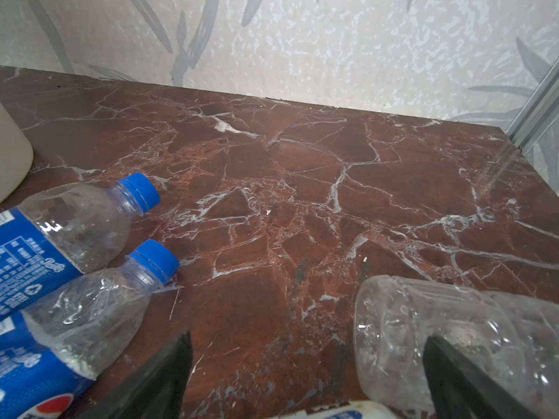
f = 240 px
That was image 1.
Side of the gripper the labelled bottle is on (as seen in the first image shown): left
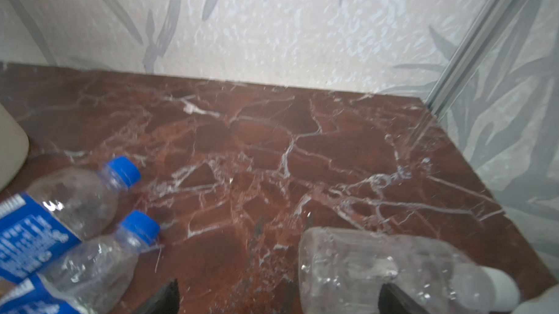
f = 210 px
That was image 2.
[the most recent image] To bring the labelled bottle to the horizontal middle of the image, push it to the right.
